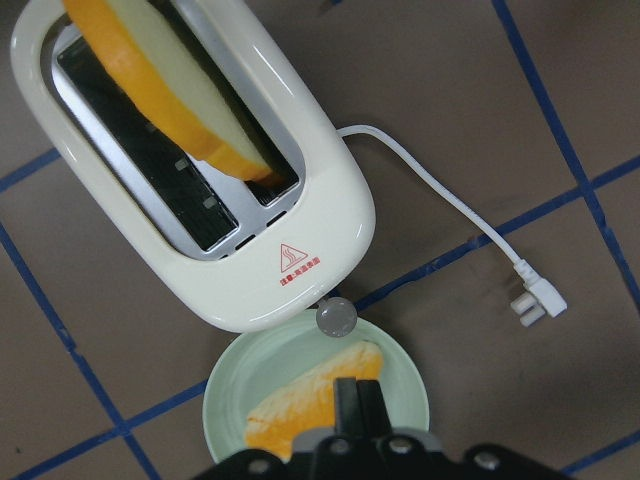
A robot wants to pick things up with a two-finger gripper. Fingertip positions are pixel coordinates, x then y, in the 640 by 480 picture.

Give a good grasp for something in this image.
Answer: [[509, 288], [548, 264]]

